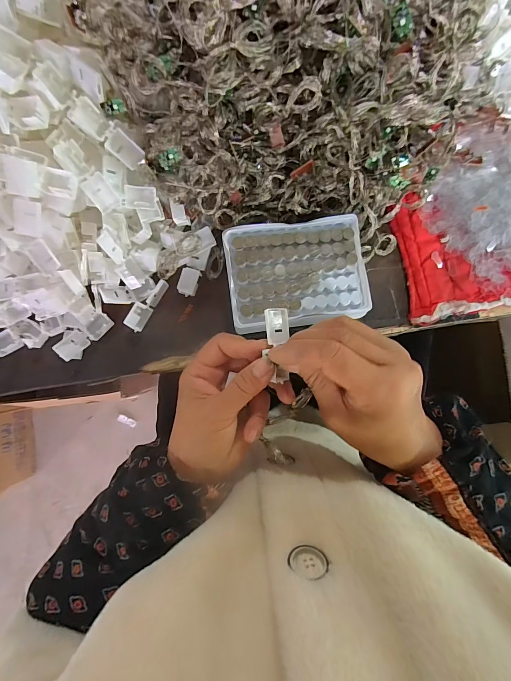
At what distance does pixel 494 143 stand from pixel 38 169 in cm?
44.0

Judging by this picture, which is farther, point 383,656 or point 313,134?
point 313,134

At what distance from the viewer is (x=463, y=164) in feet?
1.136

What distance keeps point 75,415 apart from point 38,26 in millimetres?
953

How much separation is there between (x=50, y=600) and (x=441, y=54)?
0.524 m

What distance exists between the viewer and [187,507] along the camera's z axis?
0.250m

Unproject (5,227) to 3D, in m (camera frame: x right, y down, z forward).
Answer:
(-0.211, -0.095, 0.278)

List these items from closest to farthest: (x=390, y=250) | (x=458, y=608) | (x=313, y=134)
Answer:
(x=458, y=608), (x=313, y=134), (x=390, y=250)

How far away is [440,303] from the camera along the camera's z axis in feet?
1.124

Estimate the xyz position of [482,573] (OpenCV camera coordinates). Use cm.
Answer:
(13.3, 13.7, 19.4)

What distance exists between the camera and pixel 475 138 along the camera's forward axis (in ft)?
1.184

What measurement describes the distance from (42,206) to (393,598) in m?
0.357

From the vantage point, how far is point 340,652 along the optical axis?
15.0 centimetres

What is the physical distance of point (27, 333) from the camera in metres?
0.318

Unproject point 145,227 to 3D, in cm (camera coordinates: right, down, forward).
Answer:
(-10.1, -10.4, 30.4)

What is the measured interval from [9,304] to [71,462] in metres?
0.887

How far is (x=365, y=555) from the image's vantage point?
0.650 ft

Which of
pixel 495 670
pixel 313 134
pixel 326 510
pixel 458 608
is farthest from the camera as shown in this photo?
pixel 313 134

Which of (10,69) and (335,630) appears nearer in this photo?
(335,630)

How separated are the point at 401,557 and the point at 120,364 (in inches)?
10.92

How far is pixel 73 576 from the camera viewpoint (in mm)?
248

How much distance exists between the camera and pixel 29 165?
9.69 inches

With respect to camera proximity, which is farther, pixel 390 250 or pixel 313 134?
pixel 390 250
